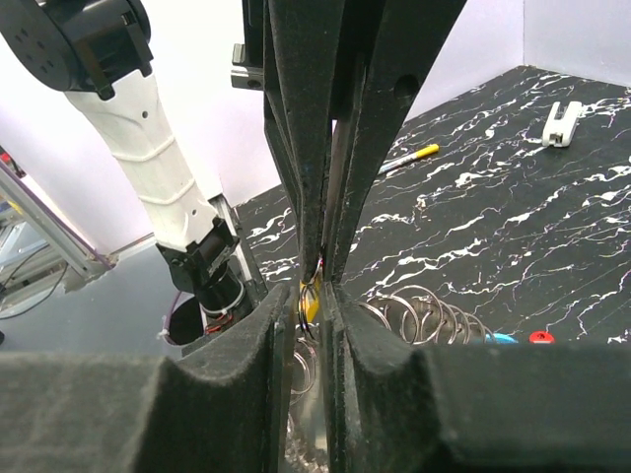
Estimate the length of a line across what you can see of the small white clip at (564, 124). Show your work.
Actual size ≈ 4.1 cm
Opposite edges: (548, 119), (575, 128)
Size in the image = √((575 - 548)² + (128 - 119)²) = 28 px
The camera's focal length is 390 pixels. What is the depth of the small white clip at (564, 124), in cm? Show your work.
Distance from the camera = focal length × actual size / size in the image = 390 × 4.1 / 28 = 57.1 cm
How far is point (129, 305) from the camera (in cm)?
64.7
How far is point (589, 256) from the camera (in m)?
0.43
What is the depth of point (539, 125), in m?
0.65
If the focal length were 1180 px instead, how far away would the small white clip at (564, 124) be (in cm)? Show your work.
Distance from the camera = focal length × actual size / size in the image = 1180 × 4.1 / 28 = 172.8 cm
